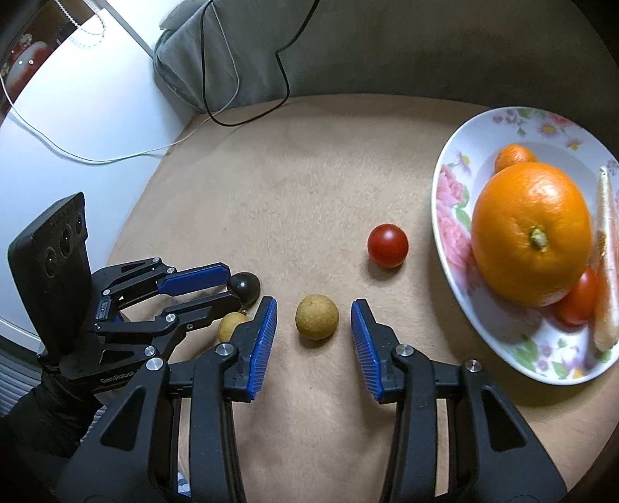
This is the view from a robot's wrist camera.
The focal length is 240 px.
Q: Can you tell whether the red cherry tomato at [388, 245] is broader than 6 cm?
(A) Yes
(B) No
A: B
Q: Now find how far the floral plate at [457, 228] is from the red cherry tomato at [388, 245].
(A) 25.2 cm
(B) 13.6 cm
(C) 7.3 cm
(D) 3.9 cm
A: D
Q: depth from camera for the floral plate at [457, 228]
(A) 16.9 cm
(B) 26.5 cm
(C) 10.8 cm
A: C
